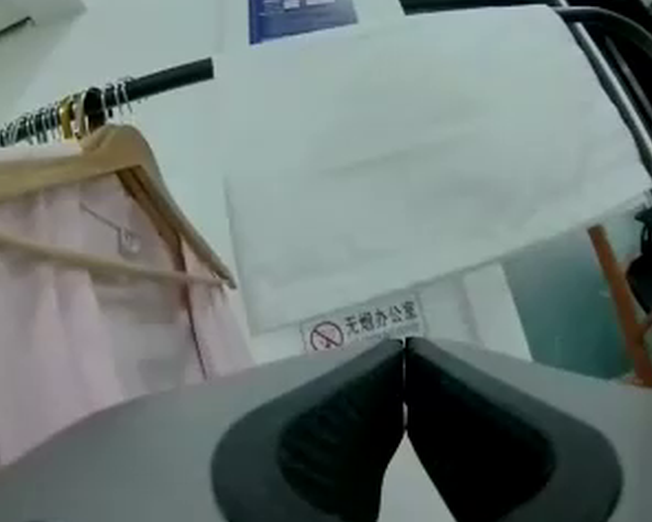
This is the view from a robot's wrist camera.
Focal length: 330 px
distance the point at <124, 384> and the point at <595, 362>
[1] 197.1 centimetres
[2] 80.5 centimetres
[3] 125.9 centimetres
3

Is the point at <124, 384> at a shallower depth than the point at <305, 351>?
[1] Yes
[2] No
1

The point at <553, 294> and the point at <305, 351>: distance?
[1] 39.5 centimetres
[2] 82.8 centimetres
2

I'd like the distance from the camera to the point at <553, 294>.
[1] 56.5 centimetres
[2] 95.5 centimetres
2

